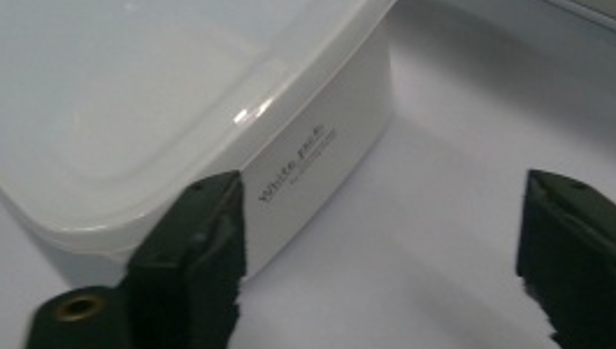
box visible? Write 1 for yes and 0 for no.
1
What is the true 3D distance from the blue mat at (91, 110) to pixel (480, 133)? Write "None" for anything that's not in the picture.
None
